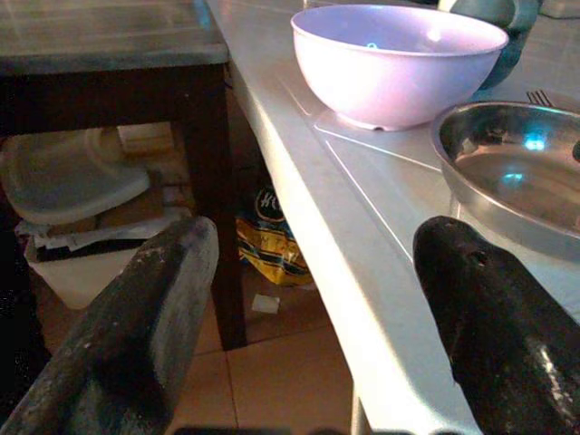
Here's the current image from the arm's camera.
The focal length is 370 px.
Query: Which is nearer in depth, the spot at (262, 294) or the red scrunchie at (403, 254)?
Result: I can't answer that: there isn't a red scrunchie in the photo.
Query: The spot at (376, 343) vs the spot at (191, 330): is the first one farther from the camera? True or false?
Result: True.
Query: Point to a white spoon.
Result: This photo doesn't show any white spoon.
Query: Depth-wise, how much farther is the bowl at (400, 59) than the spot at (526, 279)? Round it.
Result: 15 cm behind.
